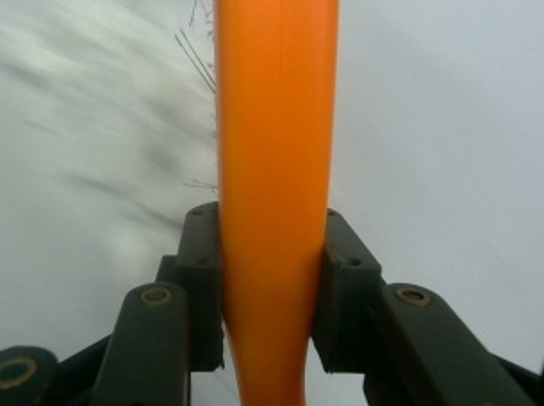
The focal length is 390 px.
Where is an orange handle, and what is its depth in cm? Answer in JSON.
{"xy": [275, 32], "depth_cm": 6.9}
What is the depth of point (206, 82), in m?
0.222
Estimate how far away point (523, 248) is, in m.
0.207
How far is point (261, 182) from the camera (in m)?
0.077
